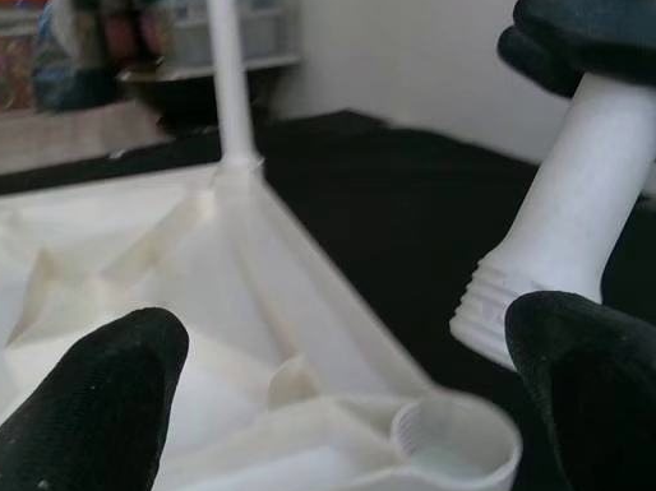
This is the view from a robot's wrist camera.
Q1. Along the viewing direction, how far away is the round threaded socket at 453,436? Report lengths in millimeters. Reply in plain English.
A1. It's roughly 232 mm from the lens.

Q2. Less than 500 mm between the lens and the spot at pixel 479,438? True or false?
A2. true

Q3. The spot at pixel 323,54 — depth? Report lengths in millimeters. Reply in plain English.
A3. The spot at pixel 323,54 sits about 960 mm away.

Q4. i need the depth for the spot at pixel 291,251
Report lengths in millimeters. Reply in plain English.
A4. Maybe 417 mm.

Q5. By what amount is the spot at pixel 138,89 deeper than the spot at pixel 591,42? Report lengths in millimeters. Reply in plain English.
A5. It's 803 mm deeper.

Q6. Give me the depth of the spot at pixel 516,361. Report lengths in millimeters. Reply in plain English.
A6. Approximately 99 mm.

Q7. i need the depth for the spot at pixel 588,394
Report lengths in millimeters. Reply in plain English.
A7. Looks like 77 mm.

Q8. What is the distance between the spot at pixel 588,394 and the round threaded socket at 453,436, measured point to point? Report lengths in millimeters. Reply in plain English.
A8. approx 169 mm

